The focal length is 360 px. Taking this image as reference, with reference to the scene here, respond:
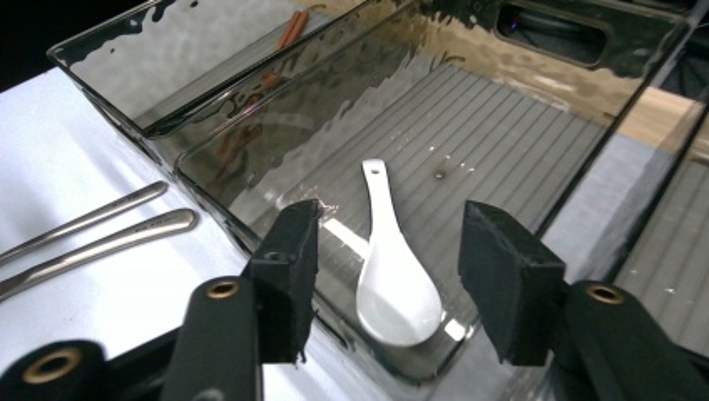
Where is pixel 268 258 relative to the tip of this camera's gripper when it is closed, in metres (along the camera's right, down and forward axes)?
(-0.026, 0.005, -0.041)

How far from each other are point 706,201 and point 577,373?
0.240 metres

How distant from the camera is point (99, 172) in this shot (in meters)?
0.290

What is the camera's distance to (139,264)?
237mm

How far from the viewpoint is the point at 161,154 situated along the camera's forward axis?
20.4cm

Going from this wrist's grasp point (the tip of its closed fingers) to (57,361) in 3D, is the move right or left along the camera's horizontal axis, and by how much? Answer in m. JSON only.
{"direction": "left", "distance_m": 0.054}

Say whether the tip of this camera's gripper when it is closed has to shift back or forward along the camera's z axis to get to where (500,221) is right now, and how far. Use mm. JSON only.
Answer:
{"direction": "back", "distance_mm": 26}

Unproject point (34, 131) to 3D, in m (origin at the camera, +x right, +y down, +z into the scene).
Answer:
(-0.293, -0.064, 0.331)

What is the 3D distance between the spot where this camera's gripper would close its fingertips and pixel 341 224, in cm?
12.7

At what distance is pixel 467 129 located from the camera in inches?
10.89

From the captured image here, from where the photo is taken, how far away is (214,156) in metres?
0.206

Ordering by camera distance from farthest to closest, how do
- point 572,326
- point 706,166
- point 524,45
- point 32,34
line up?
1. point 32,34
2. point 524,45
3. point 706,166
4. point 572,326

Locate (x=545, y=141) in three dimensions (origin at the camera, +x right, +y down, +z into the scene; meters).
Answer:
(0.139, -0.043, 0.262)

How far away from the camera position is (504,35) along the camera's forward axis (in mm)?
289

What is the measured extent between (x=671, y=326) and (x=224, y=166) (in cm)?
25.3

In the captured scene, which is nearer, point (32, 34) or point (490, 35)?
point (490, 35)

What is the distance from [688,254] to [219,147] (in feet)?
0.888

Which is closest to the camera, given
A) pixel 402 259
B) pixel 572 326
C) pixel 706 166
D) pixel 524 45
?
pixel 572 326

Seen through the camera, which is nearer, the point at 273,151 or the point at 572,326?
the point at 572,326

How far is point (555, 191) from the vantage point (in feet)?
0.775

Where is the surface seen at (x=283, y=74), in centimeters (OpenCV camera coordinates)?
(-4.5, -7.9, 22.8)

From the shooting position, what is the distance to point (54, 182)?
28.8 centimetres

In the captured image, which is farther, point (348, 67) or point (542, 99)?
point (542, 99)

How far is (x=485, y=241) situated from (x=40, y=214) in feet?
1.060

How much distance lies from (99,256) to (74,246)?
2.5cm

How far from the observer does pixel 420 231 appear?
0.752ft

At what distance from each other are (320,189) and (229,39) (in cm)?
20.7
